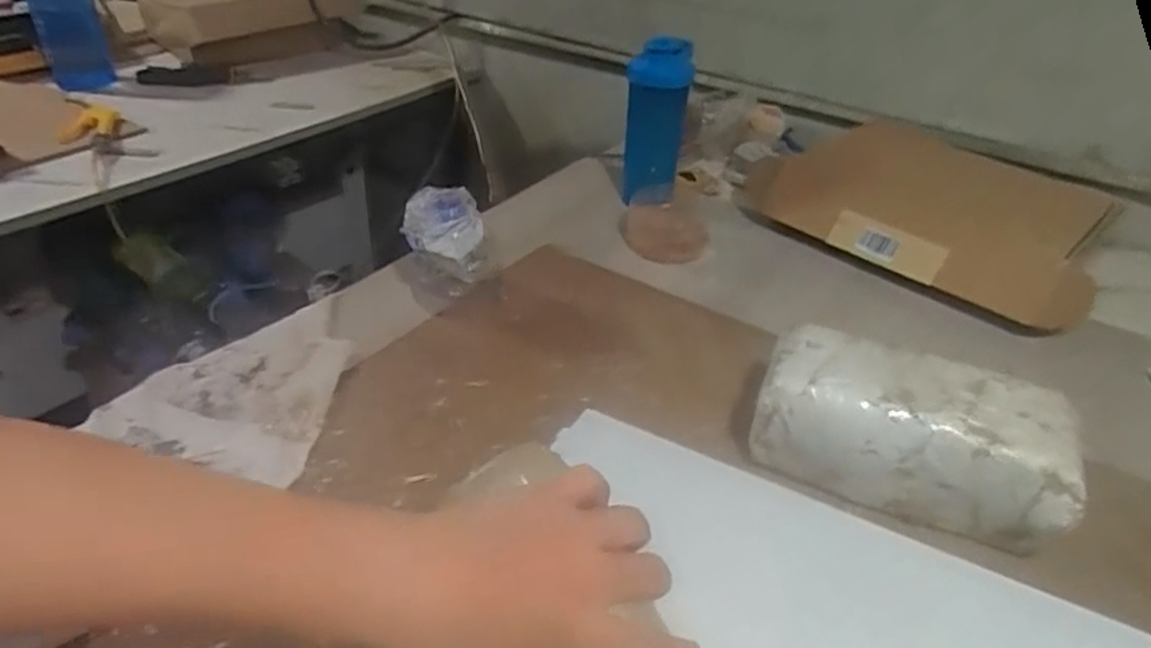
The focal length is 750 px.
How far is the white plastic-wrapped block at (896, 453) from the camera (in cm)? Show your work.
Endpoints: (758, 390), (1086, 489)
Actual span ≈ 28.3 cm
Span in pixels = sqrt((1086 - 758)^2 + (489 - 390)^2) = 343 px
Distance from the camera = focal length * actual span / span in pixels = 750 * 28.3 / 343 = 61.9 cm
